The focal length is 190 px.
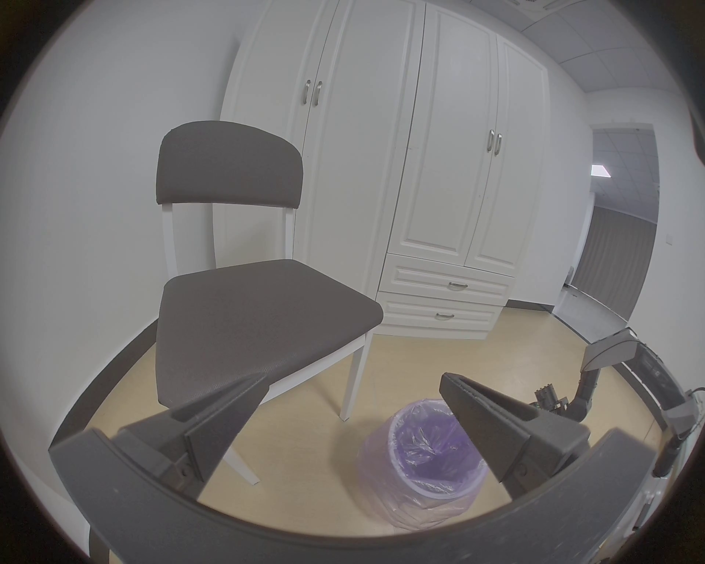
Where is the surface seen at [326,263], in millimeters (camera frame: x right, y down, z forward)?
(-109, -85, 825)

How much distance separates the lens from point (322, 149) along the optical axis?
0.635 m

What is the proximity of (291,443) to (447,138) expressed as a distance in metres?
1.218

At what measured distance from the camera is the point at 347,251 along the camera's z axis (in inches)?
31.76

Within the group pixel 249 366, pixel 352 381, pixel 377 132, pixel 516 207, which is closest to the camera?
pixel 249 366

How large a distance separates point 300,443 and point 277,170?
77.8 cm

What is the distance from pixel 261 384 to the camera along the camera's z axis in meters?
0.085

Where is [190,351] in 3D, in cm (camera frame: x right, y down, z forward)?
(-20.5, 8.7, 18.8)

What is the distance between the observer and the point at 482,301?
92.1 centimetres

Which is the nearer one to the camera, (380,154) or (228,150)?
(228,150)

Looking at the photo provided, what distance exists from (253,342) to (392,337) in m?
0.870

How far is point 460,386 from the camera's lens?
0.236 ft

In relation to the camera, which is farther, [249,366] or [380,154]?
[380,154]

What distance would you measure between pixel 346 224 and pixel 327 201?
11.9 cm

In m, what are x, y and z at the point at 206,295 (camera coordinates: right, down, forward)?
(-0.276, 0.024, 0.307)

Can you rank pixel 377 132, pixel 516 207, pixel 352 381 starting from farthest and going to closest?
pixel 516 207 > pixel 377 132 > pixel 352 381

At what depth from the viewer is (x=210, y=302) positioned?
11.54 inches

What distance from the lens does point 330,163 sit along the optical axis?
2.160ft

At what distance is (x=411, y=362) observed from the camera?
2.729 ft

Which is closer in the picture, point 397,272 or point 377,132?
point 377,132

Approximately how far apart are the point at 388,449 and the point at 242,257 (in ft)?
2.877

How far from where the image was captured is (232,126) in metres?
0.330

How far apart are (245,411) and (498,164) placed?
109.8 centimetres
